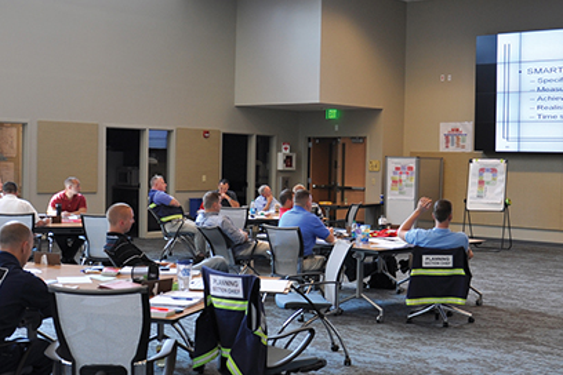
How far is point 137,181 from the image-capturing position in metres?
14.6

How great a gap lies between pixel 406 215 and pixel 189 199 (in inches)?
160

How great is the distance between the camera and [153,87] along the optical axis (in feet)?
47.8

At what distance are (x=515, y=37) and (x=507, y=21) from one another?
24.3 inches

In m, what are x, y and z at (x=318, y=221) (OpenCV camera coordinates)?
(0.36, 0.33, 7.86)

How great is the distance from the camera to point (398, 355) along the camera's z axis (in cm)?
622

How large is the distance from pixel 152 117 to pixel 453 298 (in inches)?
347

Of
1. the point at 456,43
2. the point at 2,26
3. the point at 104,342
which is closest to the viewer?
the point at 104,342

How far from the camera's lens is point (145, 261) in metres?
5.51

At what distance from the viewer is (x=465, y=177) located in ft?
49.2

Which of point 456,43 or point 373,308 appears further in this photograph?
point 456,43

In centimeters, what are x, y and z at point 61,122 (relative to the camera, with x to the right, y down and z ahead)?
(-359, -107, 1346)

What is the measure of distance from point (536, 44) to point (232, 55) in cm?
573

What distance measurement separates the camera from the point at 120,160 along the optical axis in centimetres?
1459

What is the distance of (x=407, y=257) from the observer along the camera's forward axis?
9.40 metres

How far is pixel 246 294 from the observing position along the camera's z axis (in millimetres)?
4113

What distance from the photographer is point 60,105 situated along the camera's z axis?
44.1 feet

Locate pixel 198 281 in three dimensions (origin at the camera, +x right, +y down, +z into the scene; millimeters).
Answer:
(-535, 608, 5243)

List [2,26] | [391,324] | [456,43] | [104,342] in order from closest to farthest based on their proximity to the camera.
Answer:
[104,342] → [391,324] → [2,26] → [456,43]

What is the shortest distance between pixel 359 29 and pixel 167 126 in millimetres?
3954

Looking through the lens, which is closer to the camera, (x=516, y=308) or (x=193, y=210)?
(x=516, y=308)

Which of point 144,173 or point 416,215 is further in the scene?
point 144,173

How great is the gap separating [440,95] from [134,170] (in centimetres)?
593
